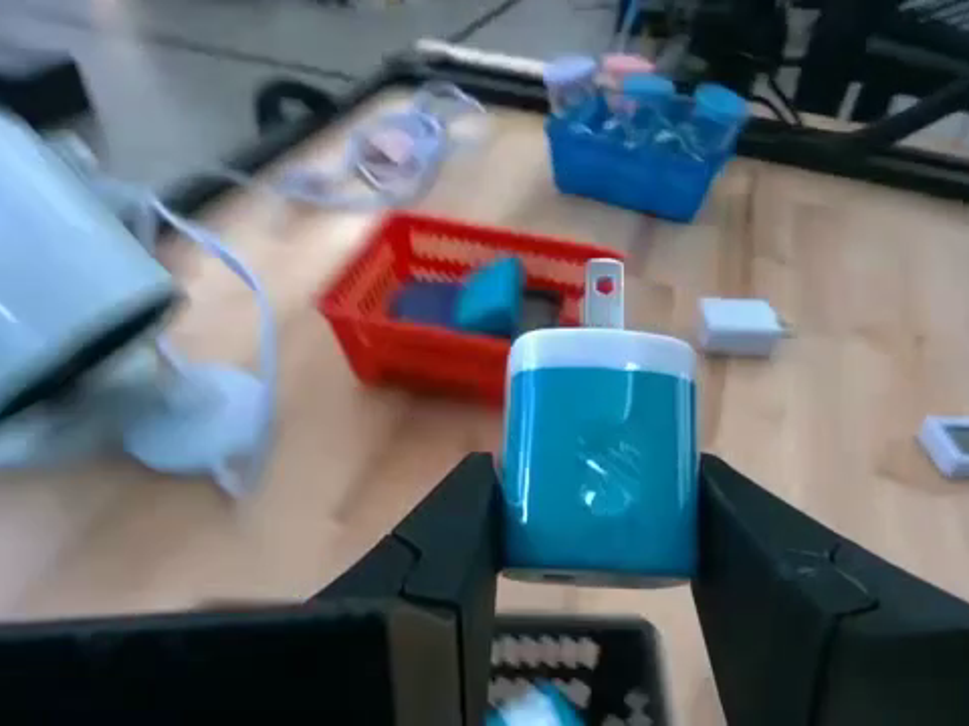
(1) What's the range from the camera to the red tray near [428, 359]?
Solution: The red tray near [428, 359] sits about 35.0cm away.
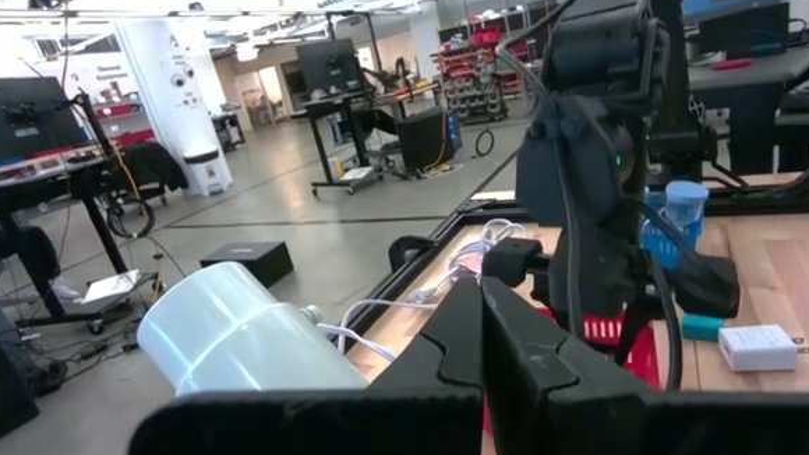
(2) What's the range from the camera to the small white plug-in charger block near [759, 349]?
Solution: The small white plug-in charger block near [759, 349] sits about 36.8cm away.
